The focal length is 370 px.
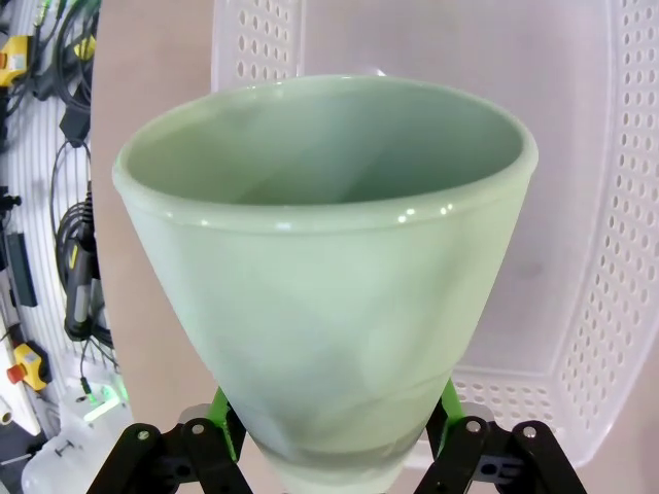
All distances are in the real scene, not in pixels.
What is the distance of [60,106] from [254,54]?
51.8 cm

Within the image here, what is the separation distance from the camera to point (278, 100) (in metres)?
0.100

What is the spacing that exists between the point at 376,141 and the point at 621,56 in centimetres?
20.6

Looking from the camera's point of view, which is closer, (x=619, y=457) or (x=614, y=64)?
(x=614, y=64)

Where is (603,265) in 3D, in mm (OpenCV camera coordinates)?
(171, 2, 190)

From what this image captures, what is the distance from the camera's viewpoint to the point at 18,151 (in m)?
0.509

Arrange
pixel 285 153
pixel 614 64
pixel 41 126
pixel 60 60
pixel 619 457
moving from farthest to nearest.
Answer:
1. pixel 41 126
2. pixel 60 60
3. pixel 619 457
4. pixel 614 64
5. pixel 285 153

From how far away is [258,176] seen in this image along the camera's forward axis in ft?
0.359

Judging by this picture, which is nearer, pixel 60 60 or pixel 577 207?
pixel 577 207

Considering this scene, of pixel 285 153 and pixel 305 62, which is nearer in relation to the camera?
pixel 285 153

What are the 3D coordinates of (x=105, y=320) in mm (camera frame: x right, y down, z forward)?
(-366, 97, 531)

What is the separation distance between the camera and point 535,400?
9.10 inches

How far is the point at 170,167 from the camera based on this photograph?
86 millimetres

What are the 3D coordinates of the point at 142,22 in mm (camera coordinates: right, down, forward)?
(-155, -199, 238)

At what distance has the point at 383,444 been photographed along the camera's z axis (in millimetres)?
92

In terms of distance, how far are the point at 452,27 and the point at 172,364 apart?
0.346 m

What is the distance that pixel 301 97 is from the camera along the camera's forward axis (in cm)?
10.1

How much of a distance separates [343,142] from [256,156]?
0.026 metres

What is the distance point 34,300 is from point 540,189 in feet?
2.695

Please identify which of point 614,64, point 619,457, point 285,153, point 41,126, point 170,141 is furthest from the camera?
point 41,126

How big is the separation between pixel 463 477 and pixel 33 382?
87.5cm

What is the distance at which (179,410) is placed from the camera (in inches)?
12.91

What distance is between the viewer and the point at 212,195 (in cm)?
10.1
